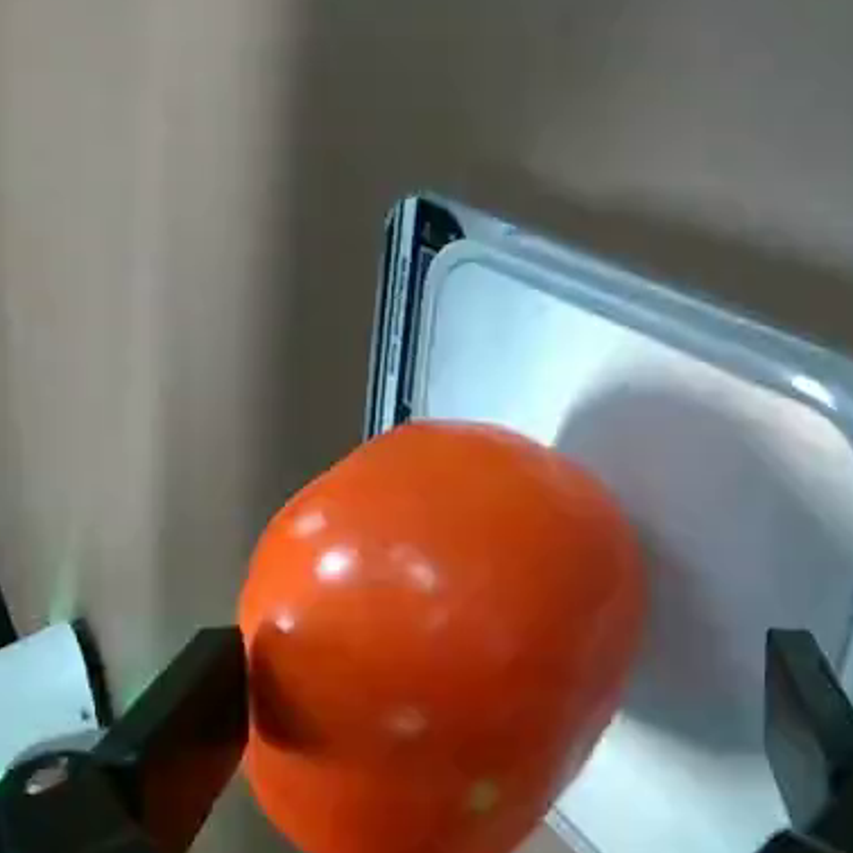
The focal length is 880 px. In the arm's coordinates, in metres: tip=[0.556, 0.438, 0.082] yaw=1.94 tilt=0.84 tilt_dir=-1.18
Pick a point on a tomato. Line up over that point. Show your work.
Tomato: at (446, 641)
Going straight down, the gripper lands at: (511, 636)
Gap right in the image ≈ 0.006 m, after correcting for the viewing angle (in raw pixels, the point is left of the landing spot)
Gap up in the image ≈ 0.007 m
Image right, in the arm's axes = (cos(yaw), sin(yaw)) = (cos(1.94), sin(1.94)) = (-0.361, 0.933)
Image up, in the arm's axes = (-sin(yaw), cos(yaw)) = (-0.933, -0.361)
Move = gap right × image right + gap up × image up = 0.006 × (-0.361, 0.933) + 0.007 × (-0.933, -0.361) = (-0.009, 0.003) m
Goal = tip + move = (0.556, 0.438) + (-0.009, 0.003) = (0.547, 0.441) m
Length of the move = √((-0.009)² + 0.003²) = 0.009 m
Lined up to begin with (within 0.02 m)? 0.009 < 0.02, so yes
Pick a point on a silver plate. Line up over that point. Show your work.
Silver plate: at (704, 507)
Going straight down, the gripper lands at: (511, 636)
Gap right in the image ≈ 0.007 m
Gap up in the image ≈ 0.015 m
Image right, in the arm's axes = (cos(yaw), sin(yaw)) = (cos(1.94), sin(1.94)) = (-0.361, 0.933)
Image up, in the arm's axes = (-sin(yaw), cos(yaw)) = (-0.933, -0.361)
Move = gap right × image right + gap up × image up = 0.007 × (-0.361, 0.933) + 0.015 × (-0.933, -0.361) = (-0.017, 0.001) m
Goal = tip + move = (0.556, 0.438) + (-0.017, 0.001) = (0.539, 0.439) m
Length of the move = √((-0.017)² + 0.001²) = 0.017 m
Lined up to begin with (within 0.02 m)? 0.017 < 0.02, so yes
